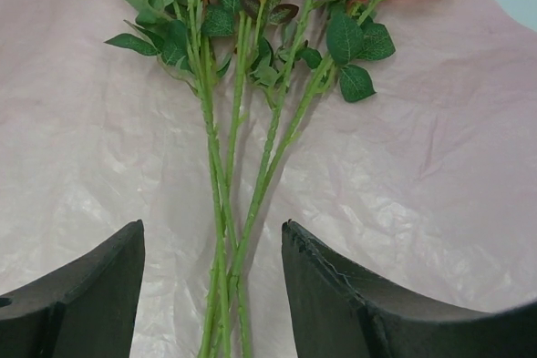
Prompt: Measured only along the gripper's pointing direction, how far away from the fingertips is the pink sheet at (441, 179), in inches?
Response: Around 4.1 inches to go.

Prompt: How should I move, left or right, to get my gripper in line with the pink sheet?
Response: Right, as far as I can tell.

